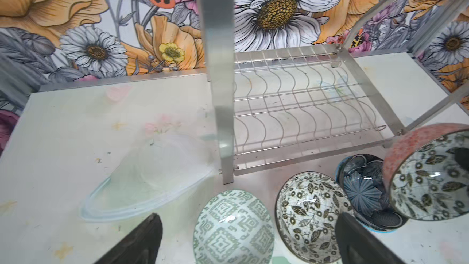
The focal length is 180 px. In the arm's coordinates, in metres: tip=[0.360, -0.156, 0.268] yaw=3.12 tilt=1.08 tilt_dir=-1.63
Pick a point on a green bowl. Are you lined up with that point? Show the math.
Green bowl: at (233, 237)
Spot straight below the gripper: (237, 248)
Error right in the image ≈ -0.007 m
Error up in the image ≈ 0.015 m
Image right, in the arm's axes = (cos(yaw), sin(yaw)) = (cos(3.12), sin(3.12)) = (-1.000, 0.022)
Image up, in the arm's axes = (-sin(yaw), cos(yaw)) = (-0.022, -1.000)
Move = error right * image right + error up * image up = -0.007 * (-1.000, 0.022) + 0.015 * (-0.022, -1.000) = (0.007, -0.015) m
New position = tip + move = (0.360, -0.156) + (0.007, -0.015) = (0.367, -0.171) m
Distance to move = sqrt(0.007^2 + (-0.015)^2) = 0.017 m
Lined up (within 0.02 m)? 0.017 < 0.02, so yes
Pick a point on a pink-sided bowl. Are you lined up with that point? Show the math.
Pink-sided bowl: at (438, 173)
Spot straight below the gripper: (237, 248)
Error right in the image ≈ 0.244 m
Error up in the image ≈ 0.065 m
Image right, in the arm's axes = (cos(yaw), sin(yaw)) = (cos(3.12), sin(3.12)) = (-1.000, 0.022)
Image up, in the arm's axes = (-sin(yaw), cos(yaw)) = (-0.022, -1.000)
Move = error right * image right + error up * image up = 0.244 * (-1.000, 0.022) + 0.065 * (-0.022, -1.000) = (-0.245, -0.060) m
New position = tip + move = (0.360, -0.156) + (-0.245, -0.060) = (0.115, -0.216) m
Distance to move = sqrt((-0.245)^2 + (-0.060)^2) = 0.252 m
Lined up (within 0.02 m)? 0.252 >= 0.02, so no
